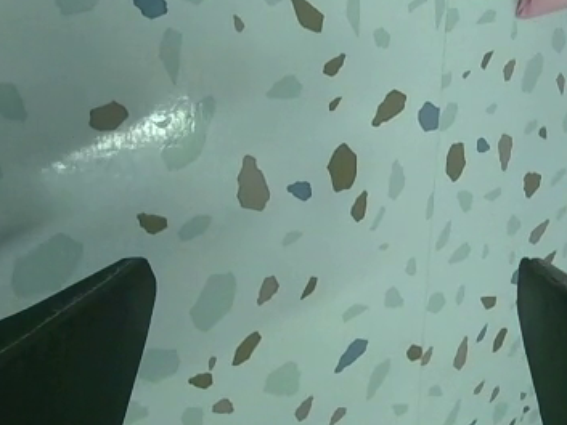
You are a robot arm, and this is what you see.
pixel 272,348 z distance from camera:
24.1 cm
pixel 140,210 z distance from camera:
18.7 cm
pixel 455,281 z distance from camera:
31.0 cm
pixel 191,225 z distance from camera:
20.0 cm
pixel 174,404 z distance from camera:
22.0 cm
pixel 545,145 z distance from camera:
32.5 cm
